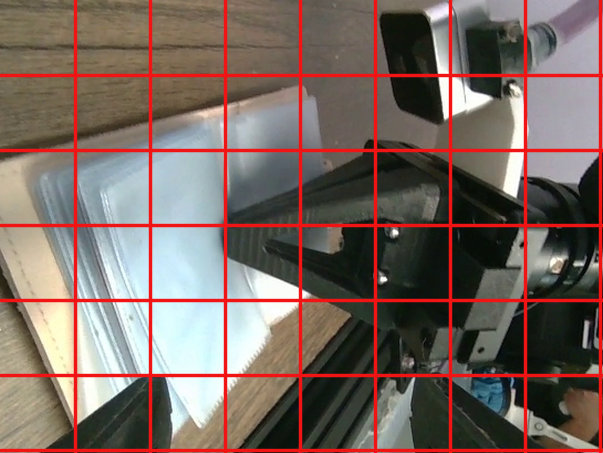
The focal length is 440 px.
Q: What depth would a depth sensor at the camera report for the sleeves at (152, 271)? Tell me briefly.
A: The sleeves at (152, 271) lies at roughly 138 mm from the camera.
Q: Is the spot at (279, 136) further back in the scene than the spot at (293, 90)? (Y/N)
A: N.
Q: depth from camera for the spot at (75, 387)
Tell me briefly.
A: The spot at (75, 387) has a depth from the camera of 123 mm.
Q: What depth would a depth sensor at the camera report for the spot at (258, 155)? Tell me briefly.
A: The distance between the lens and the spot at (258, 155) is 180 mm.
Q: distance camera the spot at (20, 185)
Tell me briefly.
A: From where the picture was taken, the spot at (20, 185) is about 106 mm away.
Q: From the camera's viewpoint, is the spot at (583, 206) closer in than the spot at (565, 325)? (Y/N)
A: Y.
